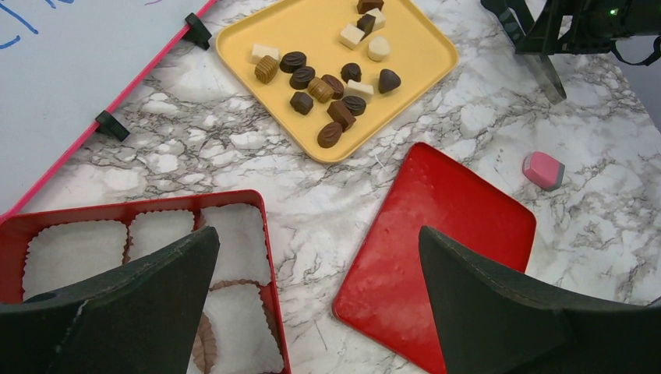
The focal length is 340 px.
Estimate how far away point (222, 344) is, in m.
0.309
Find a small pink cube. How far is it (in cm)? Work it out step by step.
Pixel: (542, 167)
Endpoints: (524, 159), (561, 181)
Apparent span = √((561 - 524)² + (181 - 159)²) = 43 px
Actual span ≈ 5.8 cm
Depth = focal length × actual span / apparent span = 340 × 5.8 / 43 = 45.9 cm
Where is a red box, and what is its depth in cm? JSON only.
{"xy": [21, 227], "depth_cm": 27.4}
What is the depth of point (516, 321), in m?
0.072
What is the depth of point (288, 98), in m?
0.418
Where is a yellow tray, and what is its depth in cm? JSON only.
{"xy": [299, 25], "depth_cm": 46.0}
